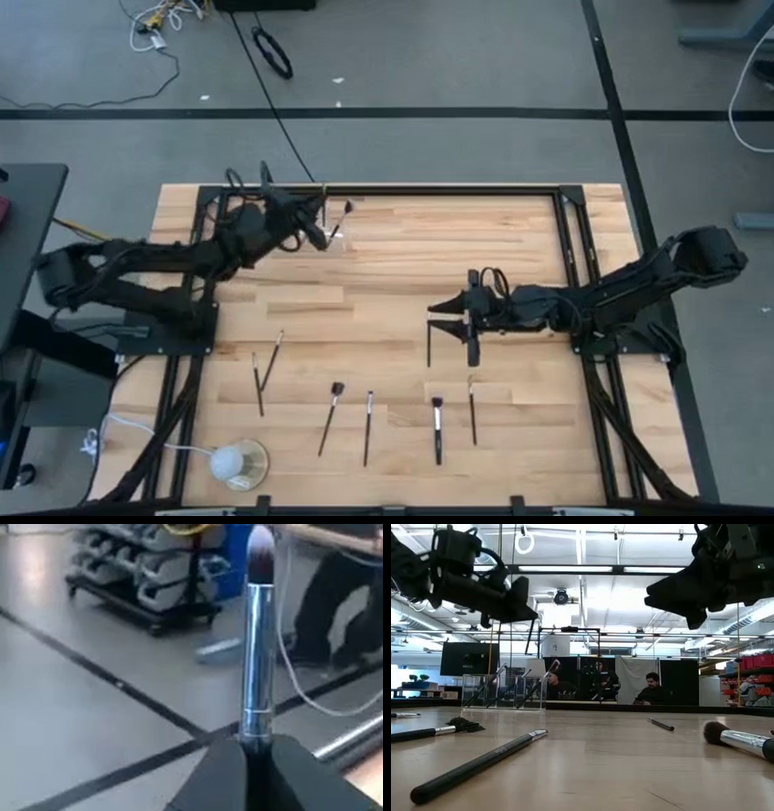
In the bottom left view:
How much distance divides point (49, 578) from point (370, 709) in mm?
2319

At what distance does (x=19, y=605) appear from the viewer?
3220 millimetres

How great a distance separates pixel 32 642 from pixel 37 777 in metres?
1.12

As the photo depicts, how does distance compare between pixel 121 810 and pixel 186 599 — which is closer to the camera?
pixel 121 810

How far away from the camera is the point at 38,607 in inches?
126.80

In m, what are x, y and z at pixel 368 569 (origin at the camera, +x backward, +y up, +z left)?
(-2.418, 0.426, -0.769)

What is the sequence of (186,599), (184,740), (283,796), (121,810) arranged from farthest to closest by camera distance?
(186,599) → (184,740) → (121,810) → (283,796)

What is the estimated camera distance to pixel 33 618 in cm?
306.8

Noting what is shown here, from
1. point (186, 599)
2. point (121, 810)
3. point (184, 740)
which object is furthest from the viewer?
point (186, 599)

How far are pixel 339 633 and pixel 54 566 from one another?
2189mm

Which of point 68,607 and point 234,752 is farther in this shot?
point 68,607

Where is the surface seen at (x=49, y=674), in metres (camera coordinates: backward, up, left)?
(-2.455, -0.034, 0.615)

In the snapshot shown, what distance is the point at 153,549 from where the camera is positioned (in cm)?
283.2

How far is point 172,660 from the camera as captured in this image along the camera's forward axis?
2.73 meters

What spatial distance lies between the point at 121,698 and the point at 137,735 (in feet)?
0.98

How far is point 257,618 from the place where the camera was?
4.09 inches

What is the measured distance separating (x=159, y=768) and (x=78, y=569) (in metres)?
1.85

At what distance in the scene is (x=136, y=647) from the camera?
111.29 inches

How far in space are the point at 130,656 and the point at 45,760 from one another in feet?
3.08

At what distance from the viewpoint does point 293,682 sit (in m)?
2.58

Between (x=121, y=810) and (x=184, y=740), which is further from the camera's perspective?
(x=184, y=740)

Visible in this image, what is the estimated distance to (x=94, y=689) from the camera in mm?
2373

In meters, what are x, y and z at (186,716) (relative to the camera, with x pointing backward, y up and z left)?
(-2.240, -0.197, 0.019)
